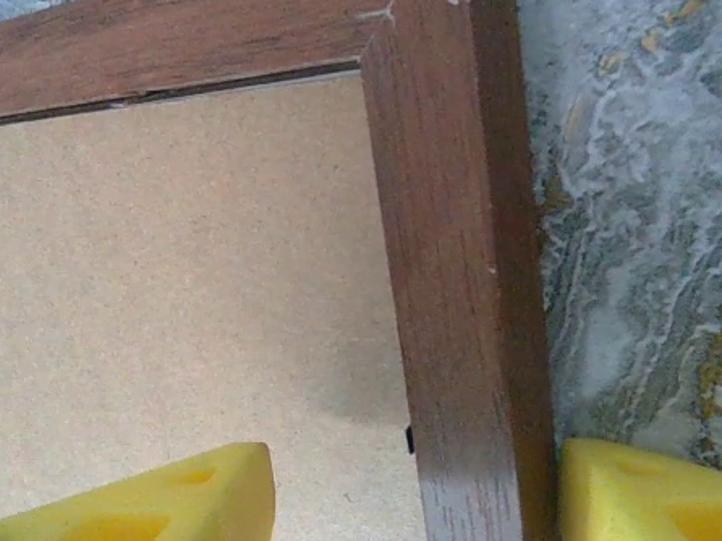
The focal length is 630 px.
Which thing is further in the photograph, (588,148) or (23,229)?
(23,229)

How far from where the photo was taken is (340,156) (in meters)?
0.097

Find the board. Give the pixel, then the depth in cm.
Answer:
(133, 293), 13.4 cm

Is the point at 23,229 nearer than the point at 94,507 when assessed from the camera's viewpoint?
No

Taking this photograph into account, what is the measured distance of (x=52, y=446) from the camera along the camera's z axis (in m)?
0.170

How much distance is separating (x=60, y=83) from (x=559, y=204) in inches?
3.42

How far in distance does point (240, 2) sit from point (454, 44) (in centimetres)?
3.3

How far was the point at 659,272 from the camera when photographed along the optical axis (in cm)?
7.8

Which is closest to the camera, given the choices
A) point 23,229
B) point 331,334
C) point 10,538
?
point 10,538

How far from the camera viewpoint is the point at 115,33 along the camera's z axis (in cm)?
10.1

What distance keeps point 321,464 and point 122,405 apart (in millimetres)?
54

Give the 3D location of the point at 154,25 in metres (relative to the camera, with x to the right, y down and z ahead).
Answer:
(-0.031, -0.037, 0.096)

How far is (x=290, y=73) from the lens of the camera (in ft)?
0.292

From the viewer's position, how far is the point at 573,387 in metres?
0.089

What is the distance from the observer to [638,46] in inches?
2.78

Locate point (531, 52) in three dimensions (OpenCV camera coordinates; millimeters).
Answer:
(22, -28, 77)

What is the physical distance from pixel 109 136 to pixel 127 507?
73 millimetres

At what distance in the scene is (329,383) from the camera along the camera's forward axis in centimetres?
11.3
